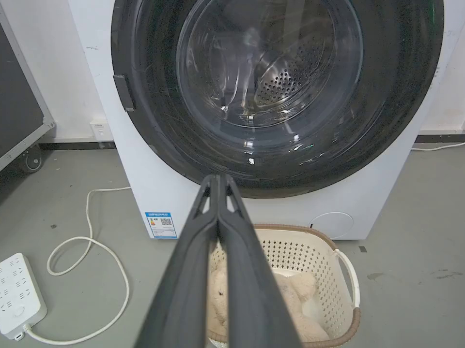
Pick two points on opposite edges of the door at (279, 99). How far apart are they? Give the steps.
True size ≈ 48.3 cm
Opposite edges: (121, 99), (423, 99)
Size in pixels = 423 - 121 = 302 px
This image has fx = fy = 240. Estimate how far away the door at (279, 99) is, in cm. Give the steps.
Depth = focal length × true size / size in pixels = 240 × 48.3 / 302 = 38.4 cm
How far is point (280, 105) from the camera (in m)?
0.468
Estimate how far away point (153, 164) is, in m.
0.519
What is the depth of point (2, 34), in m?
0.821
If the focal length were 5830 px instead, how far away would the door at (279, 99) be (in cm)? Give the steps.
Depth = focal length × true size / size in pixels = 5830 × 48.3 / 302 = 932.4 cm
